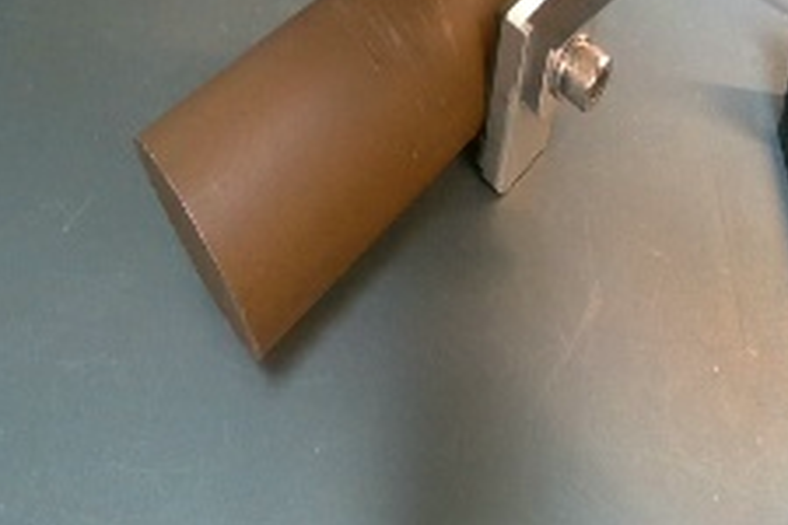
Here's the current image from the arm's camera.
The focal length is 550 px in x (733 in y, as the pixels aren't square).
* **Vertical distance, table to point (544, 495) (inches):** 0.0
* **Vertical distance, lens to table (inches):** 4.3
